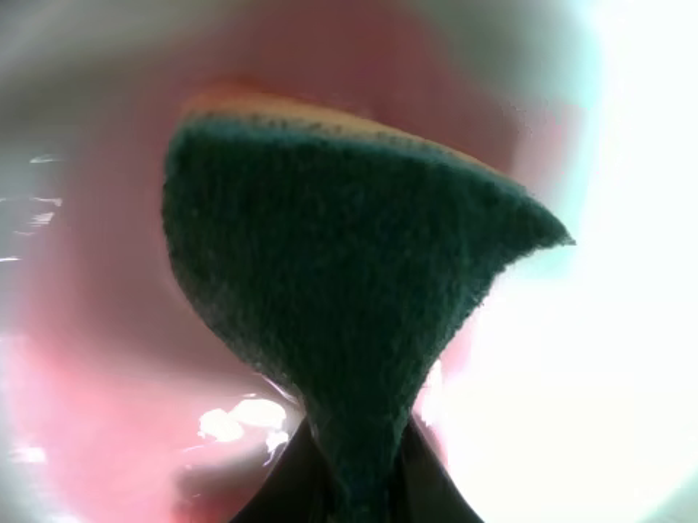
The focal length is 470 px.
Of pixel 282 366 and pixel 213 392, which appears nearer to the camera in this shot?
pixel 282 366

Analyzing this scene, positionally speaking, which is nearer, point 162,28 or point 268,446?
point 162,28

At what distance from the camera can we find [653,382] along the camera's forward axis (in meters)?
0.115

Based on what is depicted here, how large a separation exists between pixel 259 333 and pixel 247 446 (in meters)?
0.046

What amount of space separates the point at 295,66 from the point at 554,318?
0.074 m

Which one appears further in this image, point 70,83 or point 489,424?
point 489,424

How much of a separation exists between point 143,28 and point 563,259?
0.090 metres

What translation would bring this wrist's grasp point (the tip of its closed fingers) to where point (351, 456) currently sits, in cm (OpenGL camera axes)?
(-0.1, 0.5, 2.5)

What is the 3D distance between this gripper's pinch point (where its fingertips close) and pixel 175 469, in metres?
0.047

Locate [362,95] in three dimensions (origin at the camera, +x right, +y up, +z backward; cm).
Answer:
(0.2, 2.9, -8.1)

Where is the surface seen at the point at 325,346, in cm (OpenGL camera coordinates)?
(-0.4, -1.3, -7.1)

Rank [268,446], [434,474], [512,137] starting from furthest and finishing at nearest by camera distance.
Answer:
[268,446] > [512,137] > [434,474]

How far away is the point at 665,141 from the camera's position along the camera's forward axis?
0.303 ft

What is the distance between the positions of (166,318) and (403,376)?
0.052 metres

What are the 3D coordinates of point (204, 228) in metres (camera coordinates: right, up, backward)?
(-0.023, 0.005, -0.075)

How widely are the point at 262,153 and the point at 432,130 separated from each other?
0.106 feet

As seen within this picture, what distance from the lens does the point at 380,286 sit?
70 mm

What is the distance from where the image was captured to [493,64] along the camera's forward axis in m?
0.081

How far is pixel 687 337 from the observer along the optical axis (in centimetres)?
11.2

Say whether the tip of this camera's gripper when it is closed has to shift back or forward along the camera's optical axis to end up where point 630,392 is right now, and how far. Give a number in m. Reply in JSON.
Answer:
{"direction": "forward", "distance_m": 0.020}

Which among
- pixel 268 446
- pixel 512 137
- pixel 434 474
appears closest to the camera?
pixel 434 474

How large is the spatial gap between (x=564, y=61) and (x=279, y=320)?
0.066 metres

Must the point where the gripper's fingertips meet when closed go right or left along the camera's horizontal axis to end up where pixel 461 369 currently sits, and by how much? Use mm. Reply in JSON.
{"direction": "right", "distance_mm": 24}

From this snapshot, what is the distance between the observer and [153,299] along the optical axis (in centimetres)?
9.5

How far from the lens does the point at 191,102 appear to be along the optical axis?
0.081 m

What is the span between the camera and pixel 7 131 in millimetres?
82

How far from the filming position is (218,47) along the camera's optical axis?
79 millimetres
